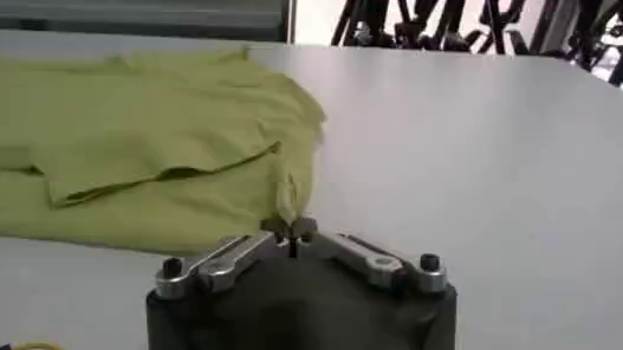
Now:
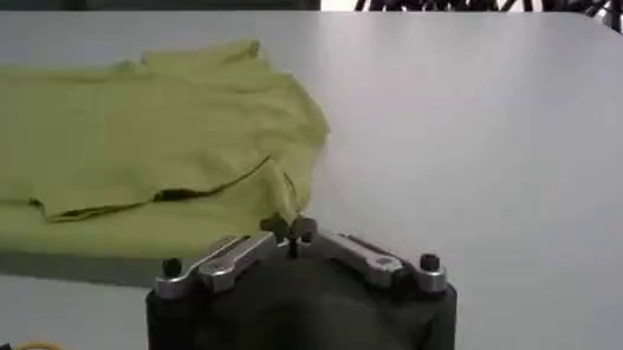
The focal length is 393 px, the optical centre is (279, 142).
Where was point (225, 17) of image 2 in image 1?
[175, 43]
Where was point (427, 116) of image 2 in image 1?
[393, 166]
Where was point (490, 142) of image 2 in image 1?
[470, 203]
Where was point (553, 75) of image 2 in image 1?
[540, 122]
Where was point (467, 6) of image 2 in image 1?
[441, 50]
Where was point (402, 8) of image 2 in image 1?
[377, 47]
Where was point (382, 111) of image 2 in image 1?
[338, 158]
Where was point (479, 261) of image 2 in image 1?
out of view
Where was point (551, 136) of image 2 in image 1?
[546, 198]
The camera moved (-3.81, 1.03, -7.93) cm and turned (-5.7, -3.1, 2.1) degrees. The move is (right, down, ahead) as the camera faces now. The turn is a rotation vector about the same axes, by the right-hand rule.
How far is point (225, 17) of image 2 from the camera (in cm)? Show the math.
In image 1: (175, 43)
Lens distortion: small
With the camera's turn undone = (175, 43) rotated by (5.7, 3.1, -2.1) degrees = (190, 5)
Disparity in x = 190 - 225 = -35 px
Pixels from centre = 190 - 279 = -89 px
Depth = (focal length · move right - pixels from centre · move ahead) / disparity = (393 · (-3.81) - (-89) · (-7.93)) / (-35) = (-1497.33 - 705.77) / (-35) = -2203.1 / (-35) = 62.9 cm
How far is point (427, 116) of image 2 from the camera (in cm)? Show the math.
In image 1: (393, 166)
Lens distortion: small
With the camera's turn undone = (393, 166) rotated by (5.7, 3.1, -2.1) degrees = (416, 122)
Disparity in x = 416 - 427 = -11 px
Pixels from centre = 416 - 279 = 137 px
Depth = (focal length · move right - pixels from centre · move ahead) / disparity = (393 · (-3.81) - 137 · (-7.93)) / (-11) = (-1497.33 - (-1086.41)) / (-11) = -410.92 / (-11) = 37.4 cm
